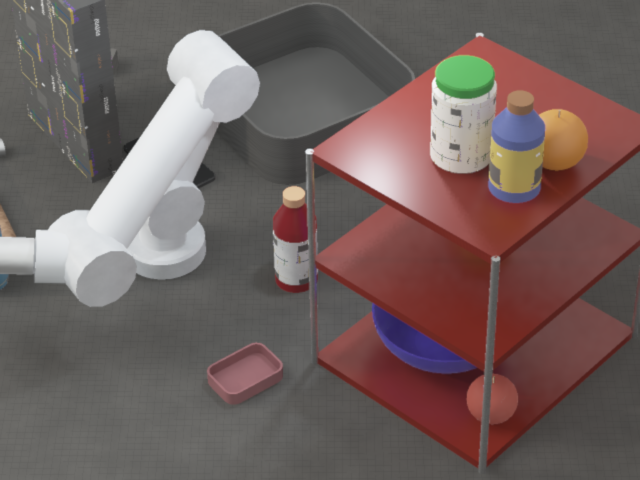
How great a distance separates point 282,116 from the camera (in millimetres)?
2865

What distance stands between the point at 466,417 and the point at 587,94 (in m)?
0.443

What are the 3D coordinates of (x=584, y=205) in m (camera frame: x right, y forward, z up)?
(0.348, 2.410, 0.045)

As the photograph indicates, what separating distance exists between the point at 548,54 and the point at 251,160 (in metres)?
0.553

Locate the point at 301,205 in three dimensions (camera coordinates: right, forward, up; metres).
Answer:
(-0.025, 2.486, 0.047)

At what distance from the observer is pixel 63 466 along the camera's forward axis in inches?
91.88

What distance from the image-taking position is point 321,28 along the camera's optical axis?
9.763 ft

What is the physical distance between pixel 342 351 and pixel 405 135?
0.361m

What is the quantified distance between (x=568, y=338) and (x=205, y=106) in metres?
0.580

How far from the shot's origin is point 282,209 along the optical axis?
2498mm

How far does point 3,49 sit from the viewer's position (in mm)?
3017

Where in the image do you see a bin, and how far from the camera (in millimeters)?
[306,85], 2924 millimeters

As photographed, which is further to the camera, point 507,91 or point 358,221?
point 358,221

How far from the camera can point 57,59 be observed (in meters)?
2.667

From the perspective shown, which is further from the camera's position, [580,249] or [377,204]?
[377,204]

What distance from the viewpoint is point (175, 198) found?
2.512 metres

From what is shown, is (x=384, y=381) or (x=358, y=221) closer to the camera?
(x=384, y=381)

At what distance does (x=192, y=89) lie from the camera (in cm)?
244.6
